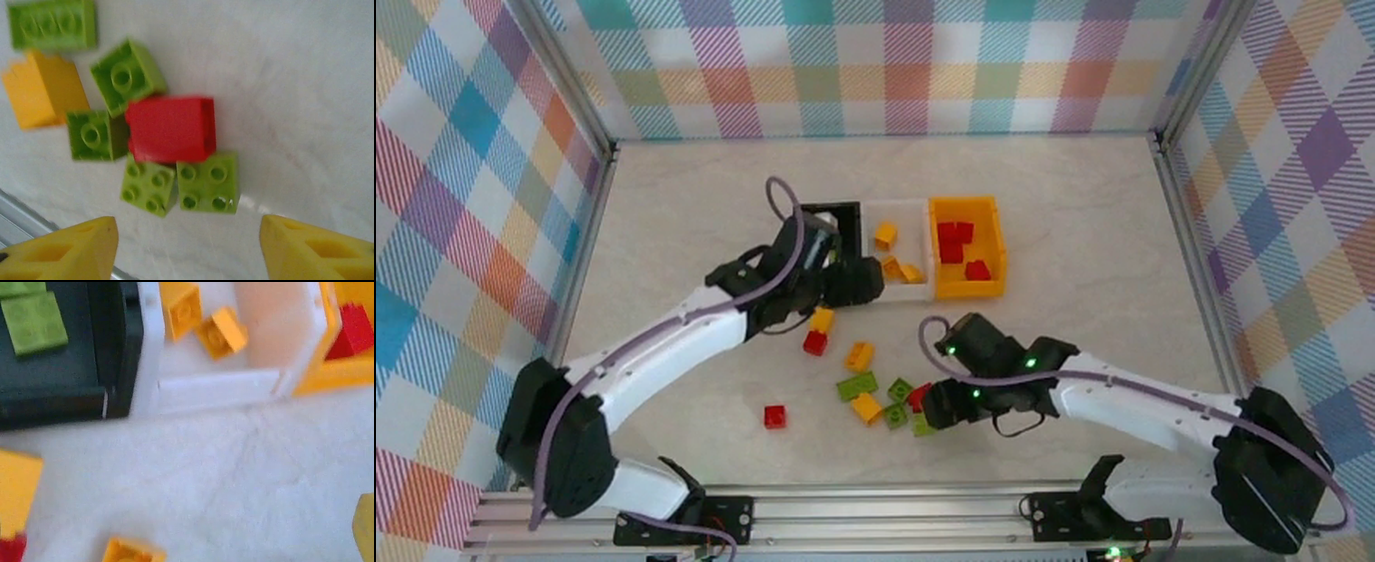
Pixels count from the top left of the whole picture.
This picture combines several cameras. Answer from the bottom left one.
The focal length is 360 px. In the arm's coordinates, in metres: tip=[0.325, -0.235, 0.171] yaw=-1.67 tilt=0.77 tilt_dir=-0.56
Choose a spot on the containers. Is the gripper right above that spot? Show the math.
Containers: pixel (214, 388)
Going straight down, the gripper lands at: (81, 481)
Offset right in the image ≈ 0.074 m
Offset up in the image ≈ 0.059 m
Image right, in the arm's axes = (cos(yaw), sin(yaw)) = (cos(-1.67), sin(-1.67)) = (-0.099, -0.995)
Image up, in the arm's axes = (-sin(yaw), cos(yaw)) = (0.995, -0.099)
Move = offset right × image right + offset up × image up = 0.074 × (-0.099, -0.995) + 0.059 × (0.995, -0.099) = (0.051, -0.079) m
Target = tip + move = (0.325, -0.235) + (0.051, -0.079) = (0.376, -0.314) m
Distance to move = √(0.051² + (-0.079)²) = 0.094 m
Lined up (within 0.02 m)? 0.094 ≥ 0.02, so no
